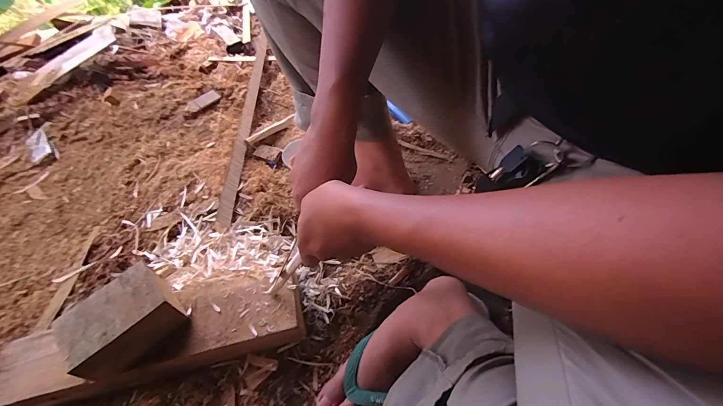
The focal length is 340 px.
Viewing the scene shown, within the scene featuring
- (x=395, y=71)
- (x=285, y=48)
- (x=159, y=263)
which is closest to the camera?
(x=395, y=71)

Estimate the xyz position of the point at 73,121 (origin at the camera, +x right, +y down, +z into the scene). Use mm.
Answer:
(-681, -192, 812)

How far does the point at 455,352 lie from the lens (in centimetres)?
30.8

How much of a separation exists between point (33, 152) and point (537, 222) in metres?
1.029

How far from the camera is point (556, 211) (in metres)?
0.169

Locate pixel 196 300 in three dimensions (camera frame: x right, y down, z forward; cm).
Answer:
(-23.3, 13.8, 48.8)

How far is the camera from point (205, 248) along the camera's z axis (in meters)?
0.557

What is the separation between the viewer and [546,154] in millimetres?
299

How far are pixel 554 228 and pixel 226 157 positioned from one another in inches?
25.25

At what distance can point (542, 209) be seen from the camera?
0.175 meters

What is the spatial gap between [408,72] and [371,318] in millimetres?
341

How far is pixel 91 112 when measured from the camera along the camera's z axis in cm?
82.6

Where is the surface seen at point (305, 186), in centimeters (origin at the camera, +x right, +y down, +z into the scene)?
(-6.6, -2.0, 40.3)

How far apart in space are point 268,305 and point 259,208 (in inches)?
7.65

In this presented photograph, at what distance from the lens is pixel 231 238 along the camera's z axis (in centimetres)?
57.0

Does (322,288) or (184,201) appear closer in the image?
(322,288)

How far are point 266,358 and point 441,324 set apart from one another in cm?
25.7

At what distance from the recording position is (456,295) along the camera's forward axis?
41.3 cm

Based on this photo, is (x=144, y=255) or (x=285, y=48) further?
(x=144, y=255)

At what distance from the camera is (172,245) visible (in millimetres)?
581

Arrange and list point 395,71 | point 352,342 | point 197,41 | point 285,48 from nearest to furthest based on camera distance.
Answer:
point 395,71, point 285,48, point 352,342, point 197,41

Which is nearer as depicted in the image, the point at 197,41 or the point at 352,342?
the point at 352,342

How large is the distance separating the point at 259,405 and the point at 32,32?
1.402 m
